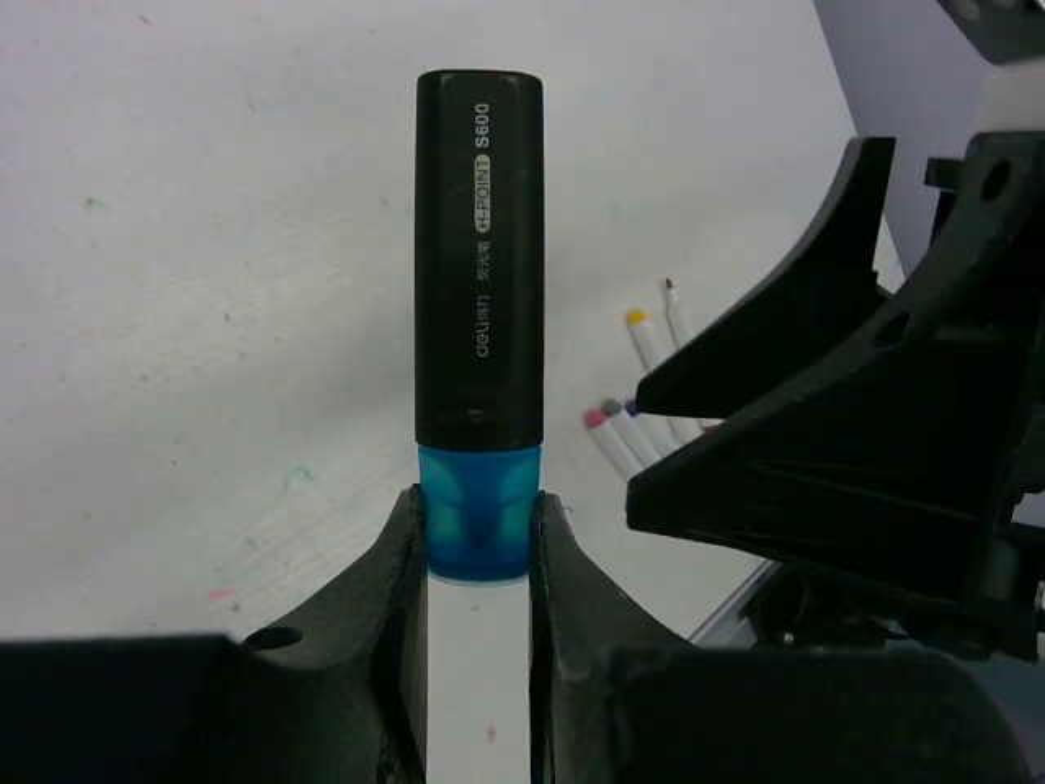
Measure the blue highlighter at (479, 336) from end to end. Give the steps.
Physical size ~ 10.2 cm
Endpoints: (479, 71), (479, 580)
Apparent size = 580 - 71 = 509 px
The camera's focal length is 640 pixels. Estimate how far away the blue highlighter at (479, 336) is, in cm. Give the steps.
Distance from the camera = focal length * physical size / apparent size = 640 * 10.2 / 509 = 12.8 cm
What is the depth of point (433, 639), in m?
0.340
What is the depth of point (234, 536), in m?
0.292
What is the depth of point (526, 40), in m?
0.393
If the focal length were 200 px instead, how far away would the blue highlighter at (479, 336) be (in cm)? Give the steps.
Distance from the camera = focal length * physical size / apparent size = 200 * 10.2 / 509 = 4.0 cm
